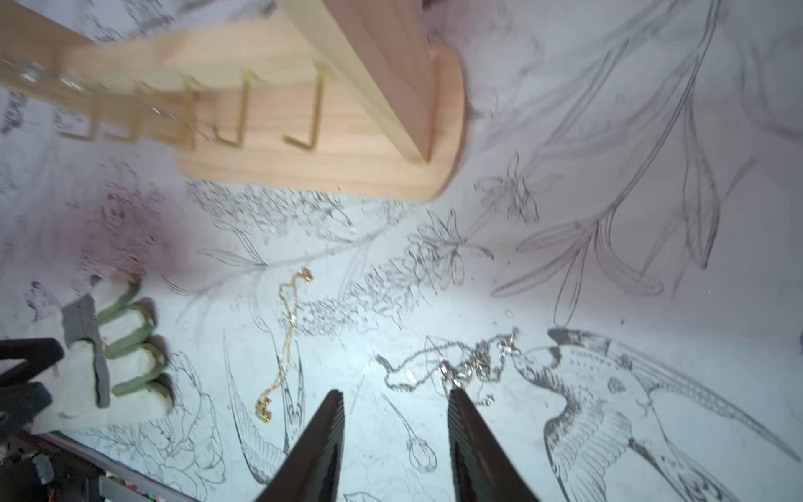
The distance between the camera and the gold hook at x=288, y=140 comes out to 20.8 centimetres.
Measured in the wrist cam image, the gold hook at x=288, y=140's vertical distance from the end effector's aim line is 6.0 centimetres up.
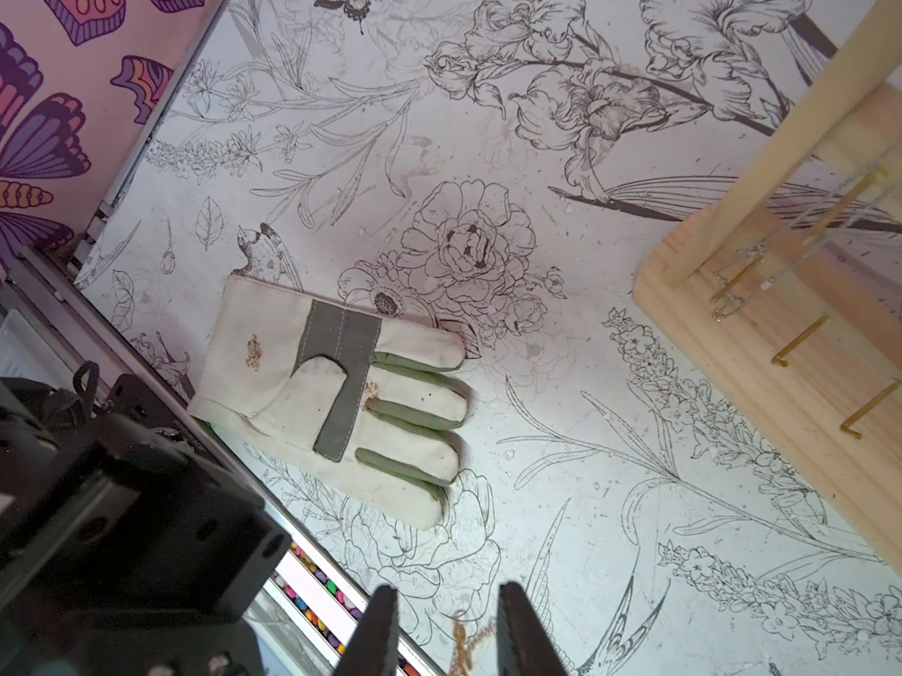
The distance between the camera and the white work glove comes out to 38.1 centimetres.
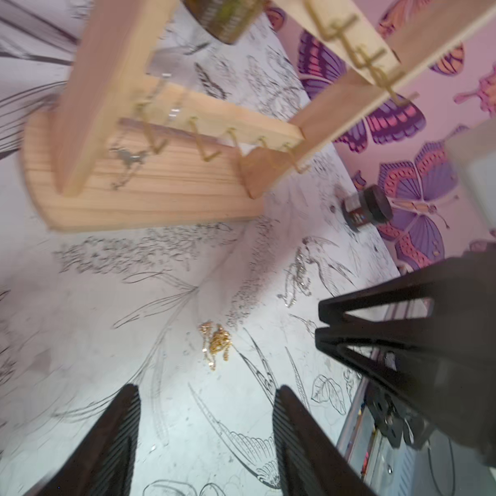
The distance between the camera and the jewelry display stand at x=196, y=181 comes out to 28.3 centimetres.
